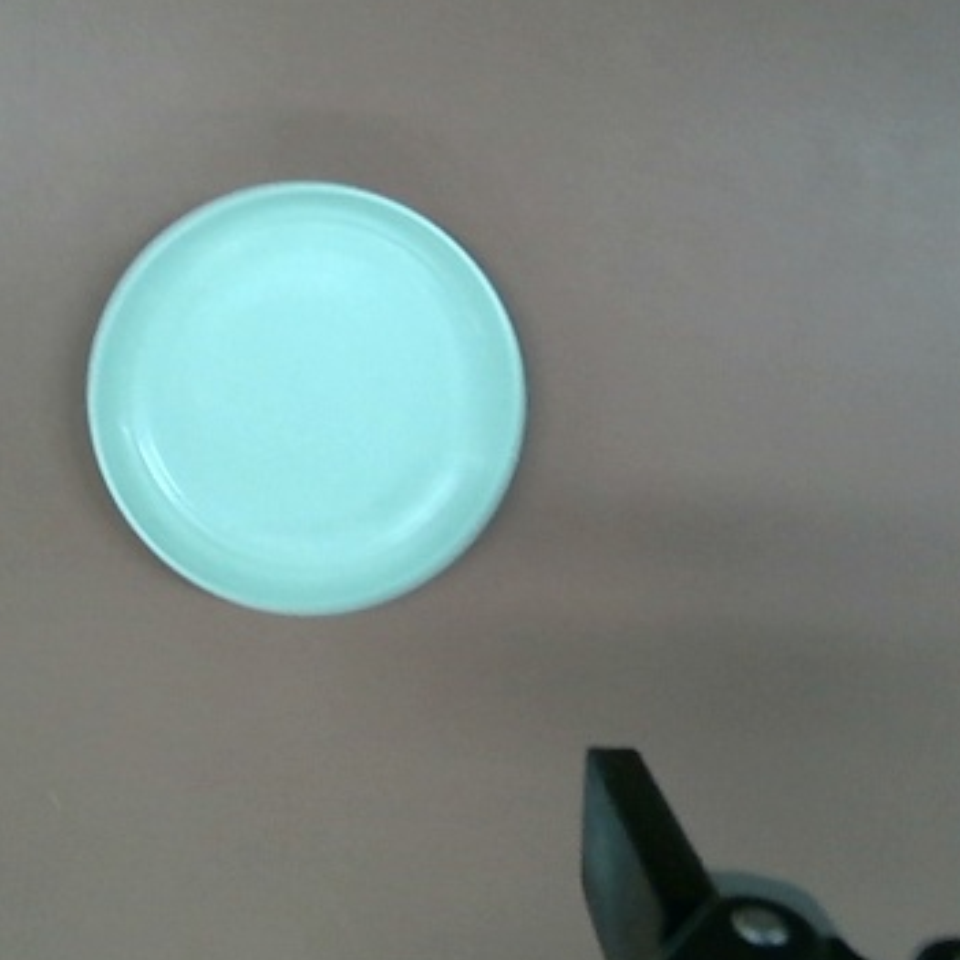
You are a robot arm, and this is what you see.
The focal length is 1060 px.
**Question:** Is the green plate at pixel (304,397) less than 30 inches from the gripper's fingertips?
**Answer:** yes

